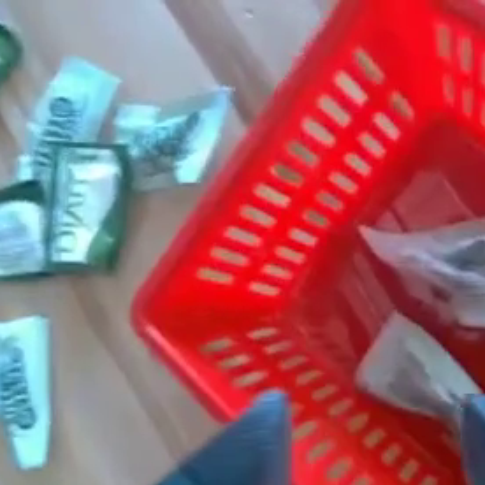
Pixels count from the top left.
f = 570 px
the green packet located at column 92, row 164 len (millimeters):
50
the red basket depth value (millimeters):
167
